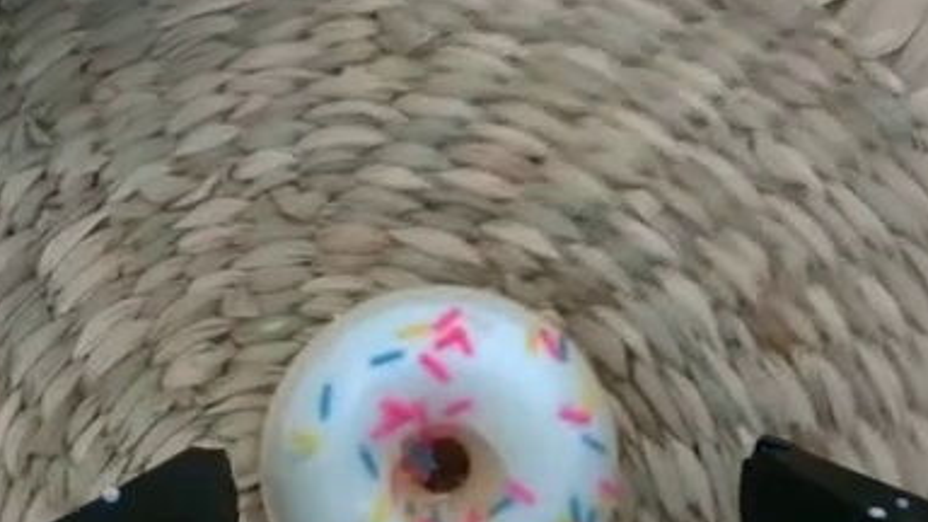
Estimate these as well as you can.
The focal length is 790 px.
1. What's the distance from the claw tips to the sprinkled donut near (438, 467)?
0.007 metres.
